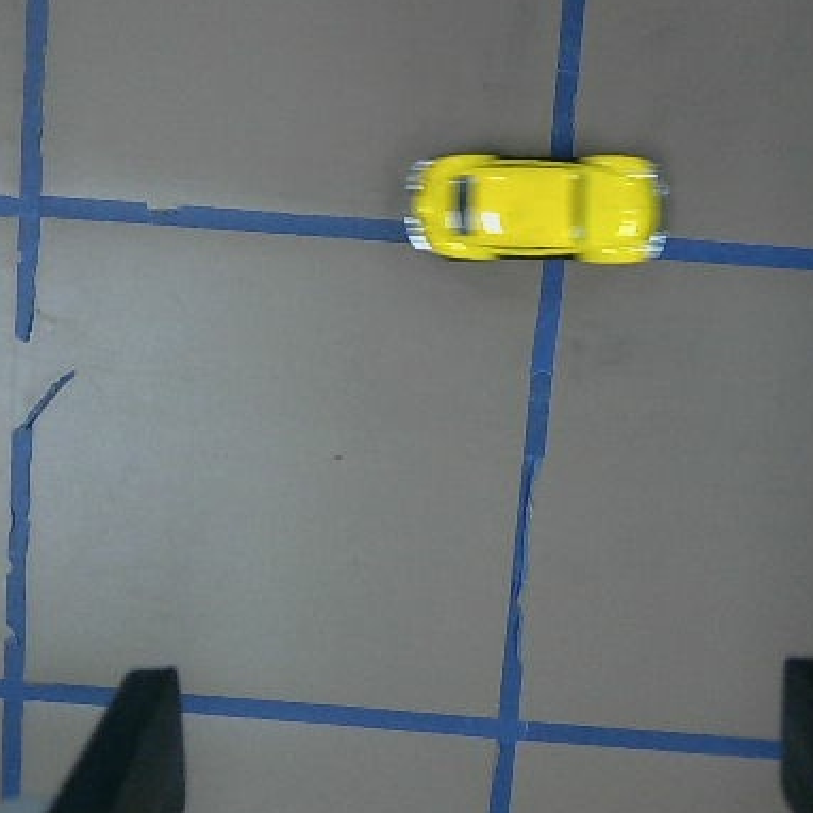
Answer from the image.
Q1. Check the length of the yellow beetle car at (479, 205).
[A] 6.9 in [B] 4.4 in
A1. [B] 4.4 in

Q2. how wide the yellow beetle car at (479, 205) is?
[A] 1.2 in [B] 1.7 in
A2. [B] 1.7 in

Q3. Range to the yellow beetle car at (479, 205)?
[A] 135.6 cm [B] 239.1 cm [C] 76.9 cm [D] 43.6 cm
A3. [D] 43.6 cm

